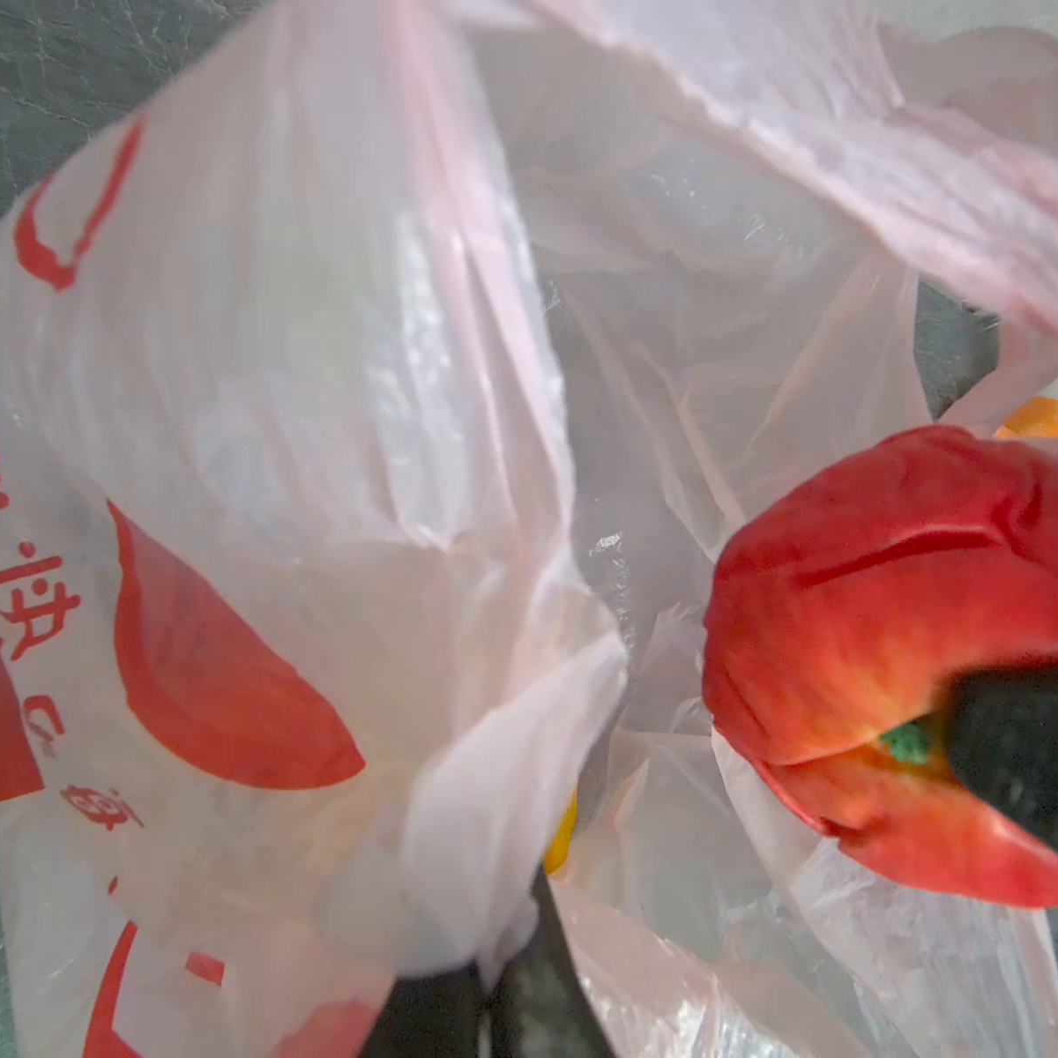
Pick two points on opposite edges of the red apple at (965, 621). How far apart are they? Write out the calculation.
Physical size ≈ 6.5 cm
Endpoints: (854, 861), (1042, 456)
Size in the image = √((1042 - 854)² + (861 - 456)²) = 447 px
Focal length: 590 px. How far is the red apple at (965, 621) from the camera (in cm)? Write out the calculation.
Depth = focal length × physical size / size in the image = 590 × 6.5 / 447 = 8.6 cm
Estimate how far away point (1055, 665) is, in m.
0.074
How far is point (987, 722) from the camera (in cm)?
7.5
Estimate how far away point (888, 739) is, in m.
0.087
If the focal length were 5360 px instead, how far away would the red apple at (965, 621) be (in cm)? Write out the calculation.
Depth = focal length × physical size / size in the image = 5360 × 6.5 / 447 = 77.9 cm
